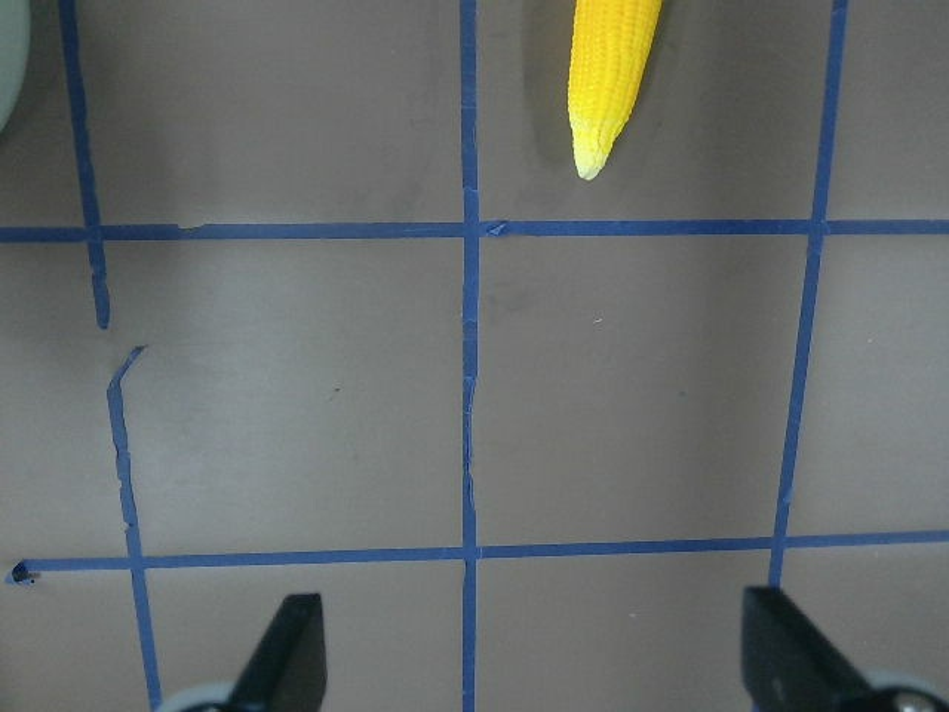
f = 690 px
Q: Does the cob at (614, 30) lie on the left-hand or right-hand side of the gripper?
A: right
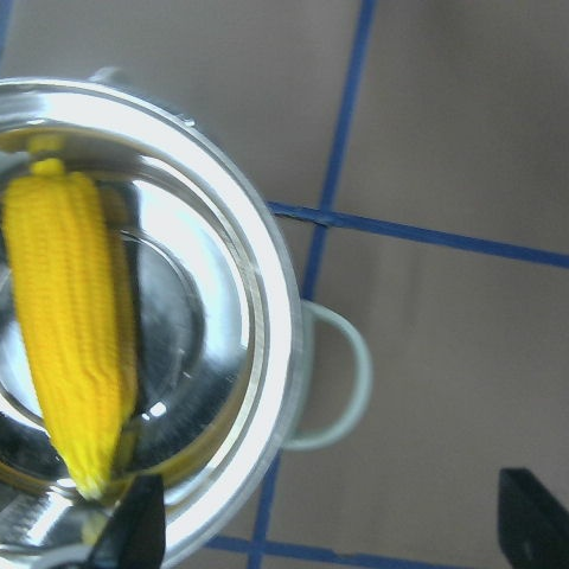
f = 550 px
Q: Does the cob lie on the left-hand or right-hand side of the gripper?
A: left
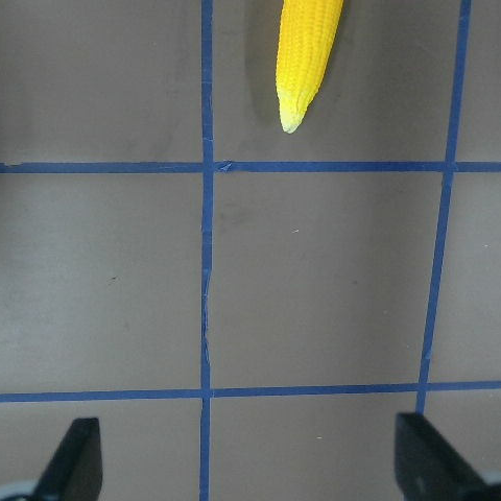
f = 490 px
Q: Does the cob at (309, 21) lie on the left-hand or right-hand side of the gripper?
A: right
